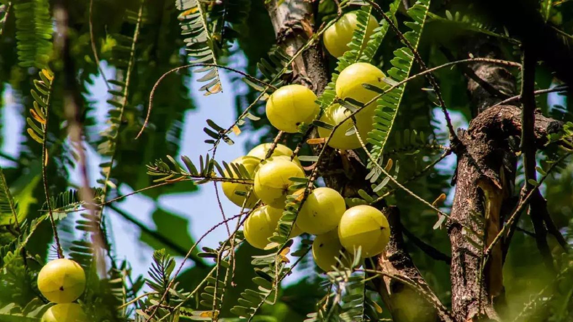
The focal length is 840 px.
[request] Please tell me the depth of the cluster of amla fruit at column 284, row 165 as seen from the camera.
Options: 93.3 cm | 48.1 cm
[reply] 48.1 cm
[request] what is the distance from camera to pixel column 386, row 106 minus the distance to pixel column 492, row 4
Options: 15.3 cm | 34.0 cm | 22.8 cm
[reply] 22.8 cm
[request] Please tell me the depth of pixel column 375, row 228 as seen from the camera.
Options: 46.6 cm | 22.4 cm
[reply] 46.6 cm
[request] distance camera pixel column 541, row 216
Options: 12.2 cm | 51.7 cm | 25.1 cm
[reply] 51.7 cm
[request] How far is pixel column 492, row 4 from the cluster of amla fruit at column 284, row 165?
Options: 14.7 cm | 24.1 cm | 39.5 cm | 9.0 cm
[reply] 24.1 cm
